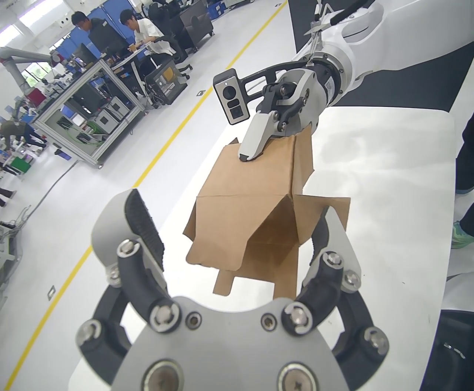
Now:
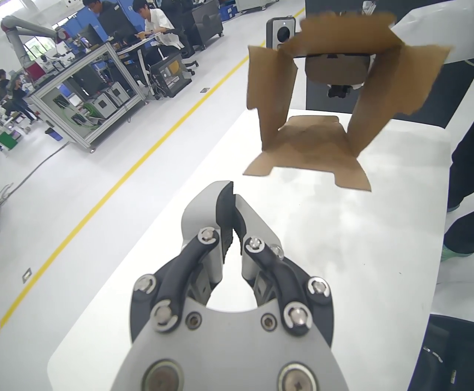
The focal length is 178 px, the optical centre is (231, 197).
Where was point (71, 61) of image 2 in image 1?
[69, 82]
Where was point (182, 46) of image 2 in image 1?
[174, 52]
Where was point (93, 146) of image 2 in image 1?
[101, 162]
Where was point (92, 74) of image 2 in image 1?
[91, 91]
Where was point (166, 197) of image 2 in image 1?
[173, 205]
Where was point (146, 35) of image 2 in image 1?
[137, 47]
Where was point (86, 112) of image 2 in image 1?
[90, 130]
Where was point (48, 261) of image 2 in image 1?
[70, 278]
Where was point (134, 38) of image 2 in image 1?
[126, 51]
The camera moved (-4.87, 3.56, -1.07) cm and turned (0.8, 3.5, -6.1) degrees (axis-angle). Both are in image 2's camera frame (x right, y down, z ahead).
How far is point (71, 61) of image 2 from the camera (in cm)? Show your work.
Match in image 1: (69, 82)
Lens distortion: too large to triangulate
Depth by eye ≈ 208.4 cm
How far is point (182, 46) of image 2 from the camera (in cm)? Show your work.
Match in image 1: (174, 52)
Lens distortion: too large to triangulate
Depth by eye ≈ 277.7 cm
